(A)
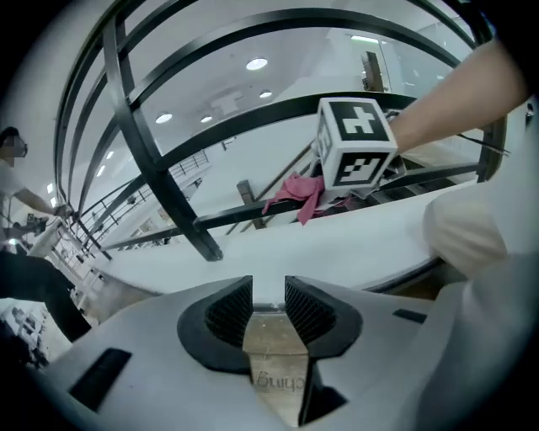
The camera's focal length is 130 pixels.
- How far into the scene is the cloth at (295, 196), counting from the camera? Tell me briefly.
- Approximately 25 centimeters.
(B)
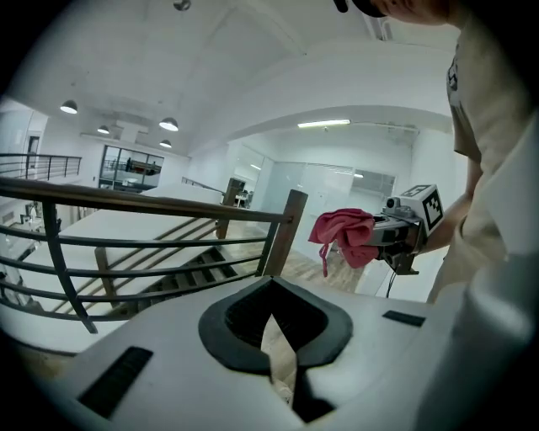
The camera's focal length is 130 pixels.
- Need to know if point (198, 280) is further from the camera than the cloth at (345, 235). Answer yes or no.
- yes
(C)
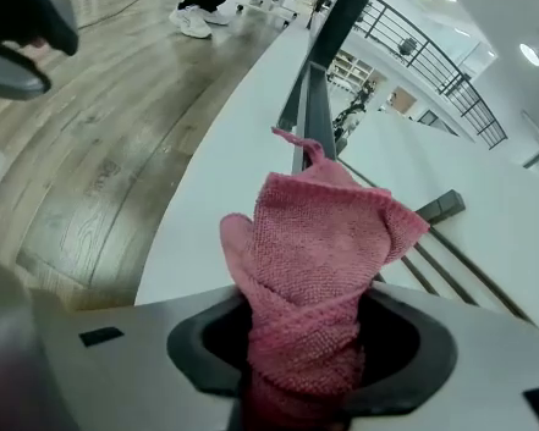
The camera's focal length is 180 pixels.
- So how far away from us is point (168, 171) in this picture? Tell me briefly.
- Looks like 37 centimeters.
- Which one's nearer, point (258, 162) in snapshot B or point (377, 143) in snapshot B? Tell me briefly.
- Looks like point (377, 143) in snapshot B.
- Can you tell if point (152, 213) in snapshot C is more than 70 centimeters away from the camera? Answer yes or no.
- no
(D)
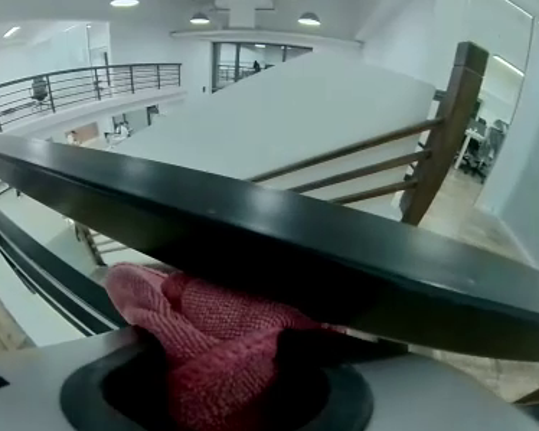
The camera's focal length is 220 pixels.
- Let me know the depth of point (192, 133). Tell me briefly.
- Close to 175 centimeters.
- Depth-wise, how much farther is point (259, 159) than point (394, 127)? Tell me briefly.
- Just about 35 centimeters.
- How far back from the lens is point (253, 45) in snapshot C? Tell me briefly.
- The depth is 77 centimeters.
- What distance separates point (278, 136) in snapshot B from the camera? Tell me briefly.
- The camera is 400 centimeters from point (278, 136) in snapshot B.
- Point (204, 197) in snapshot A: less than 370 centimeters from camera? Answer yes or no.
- yes
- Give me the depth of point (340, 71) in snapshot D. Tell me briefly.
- The camera is 129 centimeters from point (340, 71) in snapshot D.
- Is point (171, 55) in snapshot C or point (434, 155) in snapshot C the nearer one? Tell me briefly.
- point (171, 55) in snapshot C
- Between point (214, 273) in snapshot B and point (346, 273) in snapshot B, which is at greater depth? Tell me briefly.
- I'd go with point (346, 273) in snapshot B.
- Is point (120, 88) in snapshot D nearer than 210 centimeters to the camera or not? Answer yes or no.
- no
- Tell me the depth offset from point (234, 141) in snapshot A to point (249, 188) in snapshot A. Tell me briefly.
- About 37 centimeters.
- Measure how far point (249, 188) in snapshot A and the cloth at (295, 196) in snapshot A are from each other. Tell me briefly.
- They're about 176 centimeters apart.
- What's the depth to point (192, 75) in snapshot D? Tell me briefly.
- Looks like 707 centimeters.
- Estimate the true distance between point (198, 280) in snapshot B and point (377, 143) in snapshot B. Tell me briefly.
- Best guess: 452 centimeters.
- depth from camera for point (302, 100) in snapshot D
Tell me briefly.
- About 144 centimeters.
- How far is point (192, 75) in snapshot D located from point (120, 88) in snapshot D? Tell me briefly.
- Straight line: 307 centimeters.
